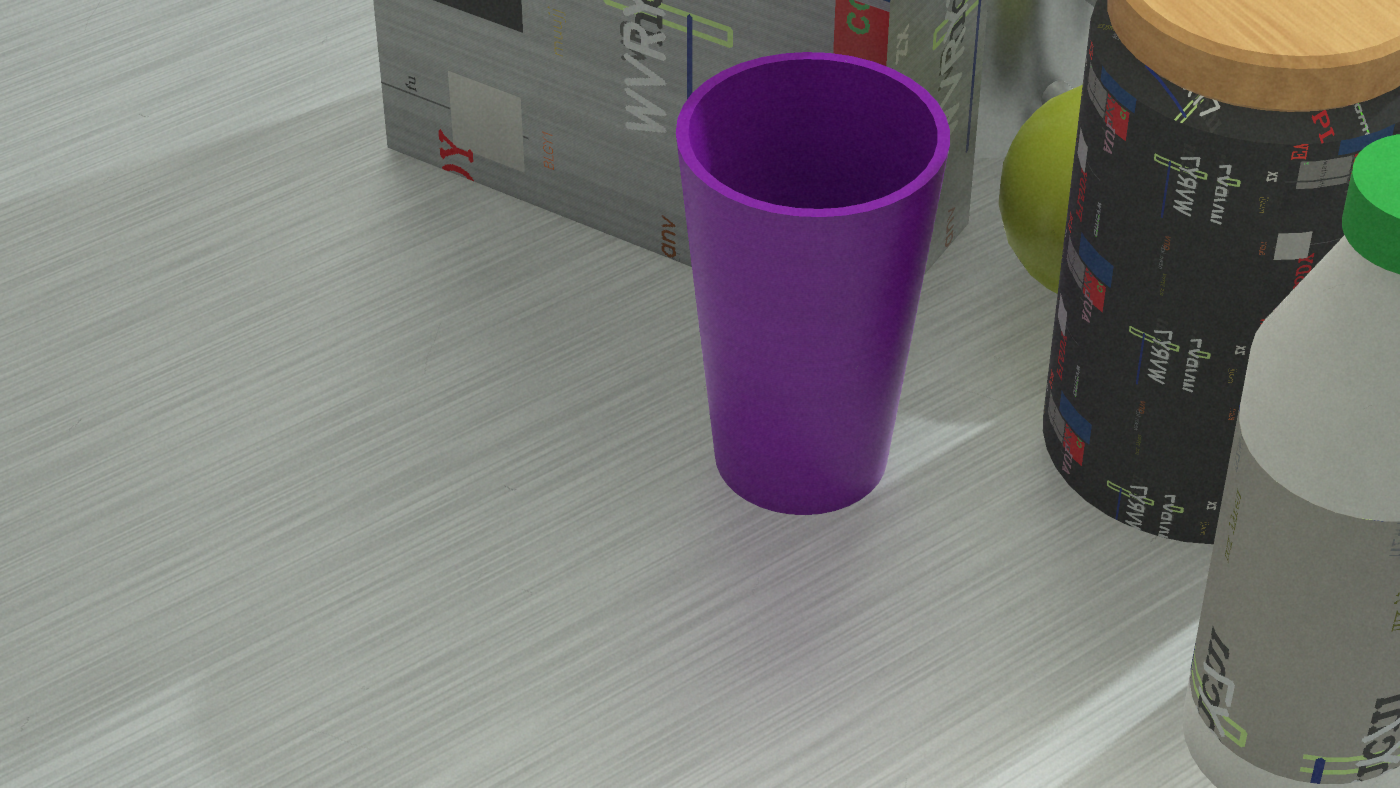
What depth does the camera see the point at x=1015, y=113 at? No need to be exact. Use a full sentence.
Along the camera's viewing axis, the point at x=1015, y=113 is 792 mm out.
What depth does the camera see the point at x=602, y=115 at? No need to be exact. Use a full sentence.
Along the camera's viewing axis, the point at x=602, y=115 is 745 mm out.
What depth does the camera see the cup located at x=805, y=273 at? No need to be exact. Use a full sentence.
Along the camera's viewing axis, the cup located at x=805, y=273 is 625 mm out.
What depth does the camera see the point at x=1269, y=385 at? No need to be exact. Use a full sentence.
Along the camera's viewing axis, the point at x=1269, y=385 is 551 mm out.
